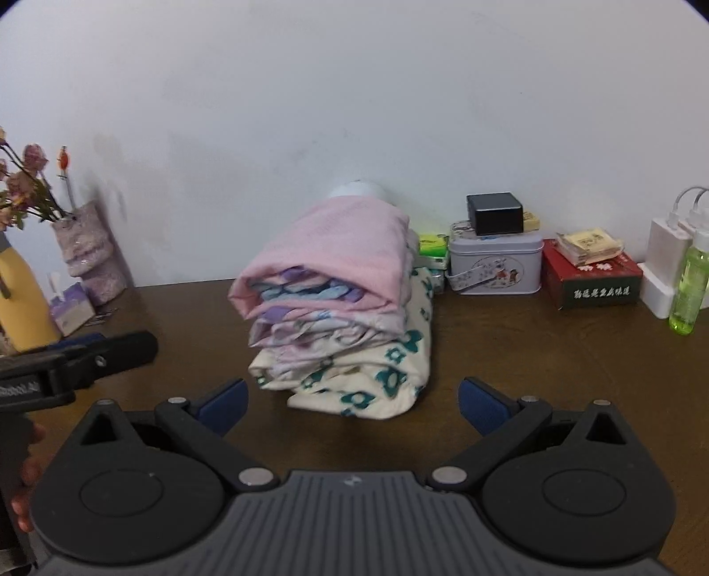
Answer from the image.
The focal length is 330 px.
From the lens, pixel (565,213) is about 33 centimetres away.
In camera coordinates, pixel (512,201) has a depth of 32 centimetres.
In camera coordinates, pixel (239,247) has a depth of 52 centimetres.
